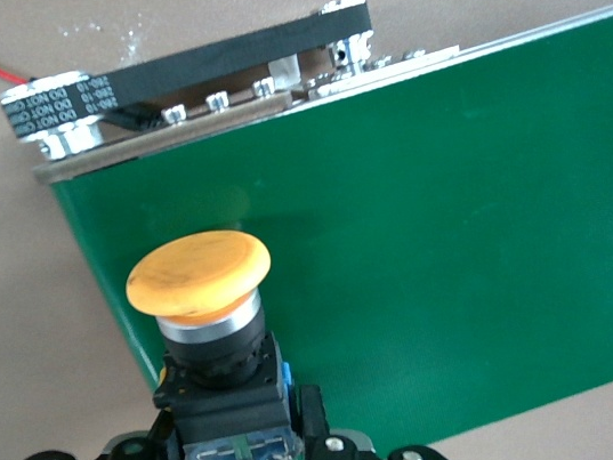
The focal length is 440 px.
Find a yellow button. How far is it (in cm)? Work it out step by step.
Location: (200, 275)
Endpoints: (129, 302), (268, 255)
Size in the image = sqrt((268 - 129)^2 + (302 - 255)^2) = 147 px
True size ≈ 3.8 cm
Distance = focal length * true size / size in the image = 440 * 3.8 / 147 = 11.4 cm
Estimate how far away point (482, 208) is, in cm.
15.3
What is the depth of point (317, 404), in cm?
14.4
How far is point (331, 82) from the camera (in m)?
0.140
